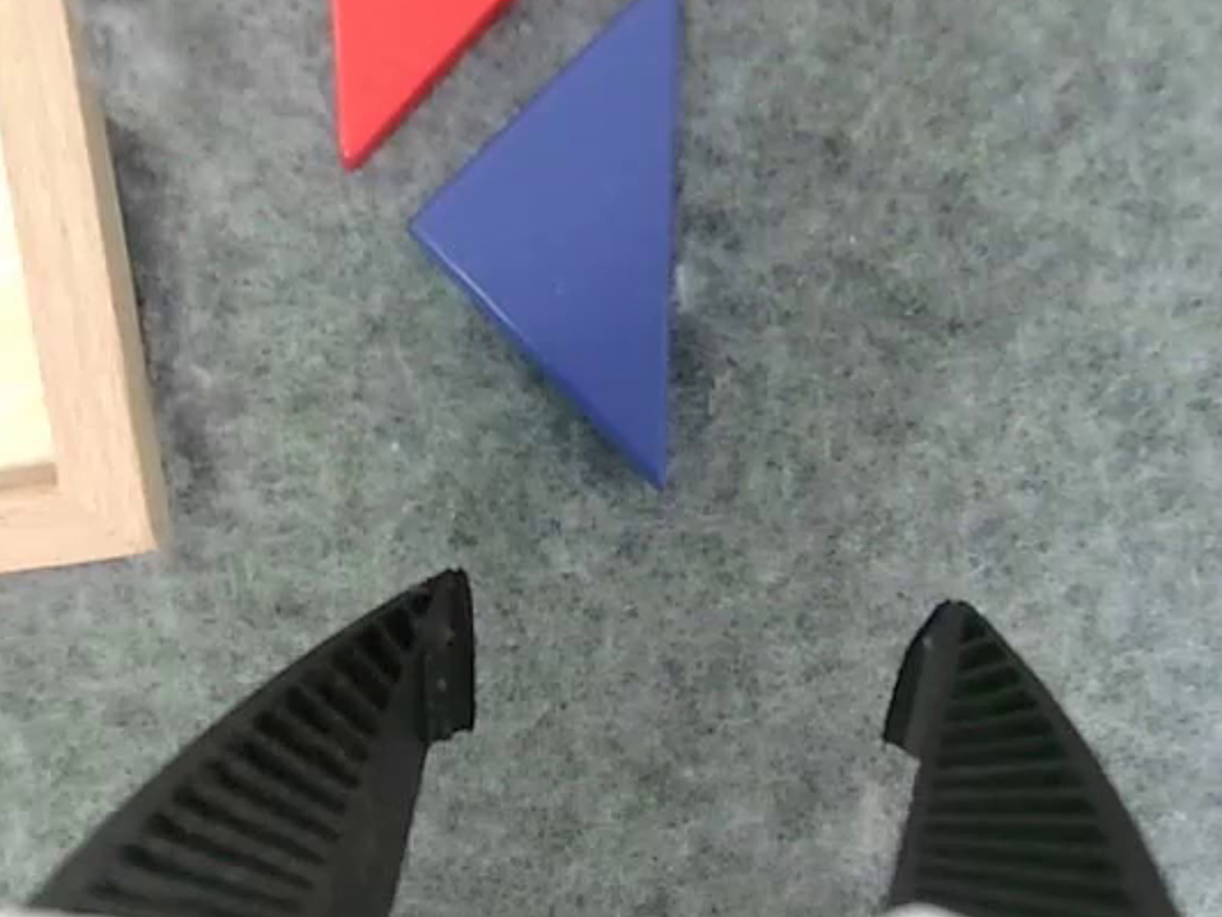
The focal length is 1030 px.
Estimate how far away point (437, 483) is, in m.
0.144
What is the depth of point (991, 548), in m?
0.154
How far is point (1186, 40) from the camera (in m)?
0.149
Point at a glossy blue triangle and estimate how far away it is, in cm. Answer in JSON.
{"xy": [557, 224], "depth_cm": 13.4}
